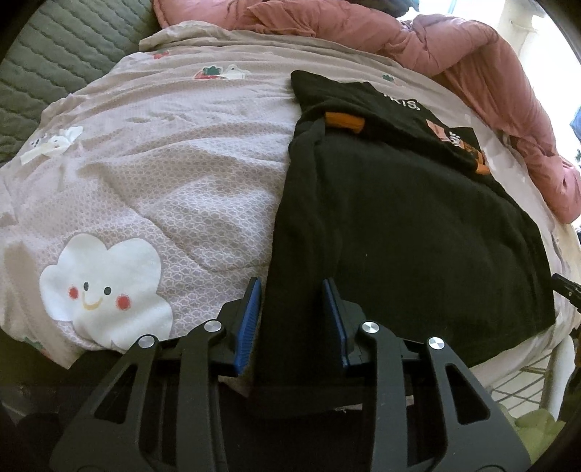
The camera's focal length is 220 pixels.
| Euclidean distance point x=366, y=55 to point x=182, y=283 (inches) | 27.3 |
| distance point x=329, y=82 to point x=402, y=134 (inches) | 5.7 |
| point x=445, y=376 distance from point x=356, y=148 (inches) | 7.6 |
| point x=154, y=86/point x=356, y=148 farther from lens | point x=154, y=86 |
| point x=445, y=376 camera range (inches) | 1.8 |
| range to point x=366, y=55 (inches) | 18.3 |
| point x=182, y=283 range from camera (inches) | 4.1 |
